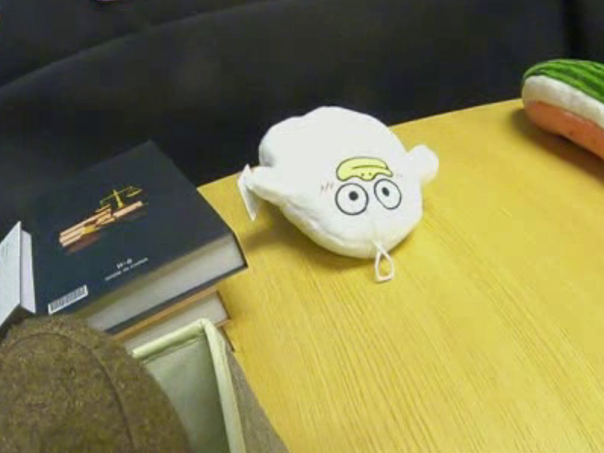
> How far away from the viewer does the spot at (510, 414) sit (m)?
0.309 m.
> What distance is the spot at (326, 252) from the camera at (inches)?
19.9 in.
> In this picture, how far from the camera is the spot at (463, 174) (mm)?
579 mm.
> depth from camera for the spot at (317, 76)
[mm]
771 mm.
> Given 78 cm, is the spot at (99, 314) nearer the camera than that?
Yep.
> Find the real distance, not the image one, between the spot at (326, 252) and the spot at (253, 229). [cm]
10.5 cm.
